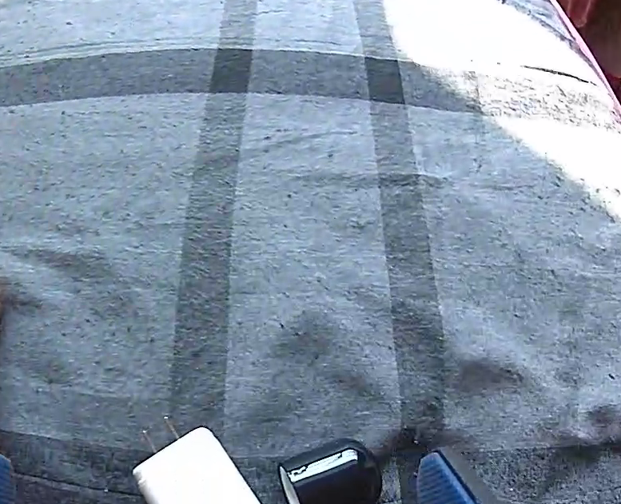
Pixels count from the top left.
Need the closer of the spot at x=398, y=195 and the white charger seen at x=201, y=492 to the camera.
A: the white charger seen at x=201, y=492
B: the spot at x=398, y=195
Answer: A
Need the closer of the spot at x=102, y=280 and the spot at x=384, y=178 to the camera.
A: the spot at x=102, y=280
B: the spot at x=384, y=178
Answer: A
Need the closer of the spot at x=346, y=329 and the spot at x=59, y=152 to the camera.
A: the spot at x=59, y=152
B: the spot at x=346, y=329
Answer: B
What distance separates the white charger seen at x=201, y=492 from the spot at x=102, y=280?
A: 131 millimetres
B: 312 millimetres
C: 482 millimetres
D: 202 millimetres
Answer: A
